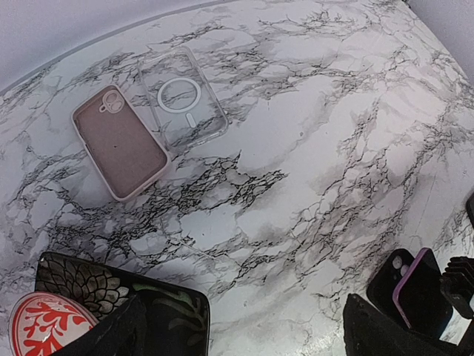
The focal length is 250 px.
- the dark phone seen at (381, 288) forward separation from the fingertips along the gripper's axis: 9.9 centimetres
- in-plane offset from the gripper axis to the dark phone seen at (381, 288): right 15.3 centimetres; down 11.6 centimetres
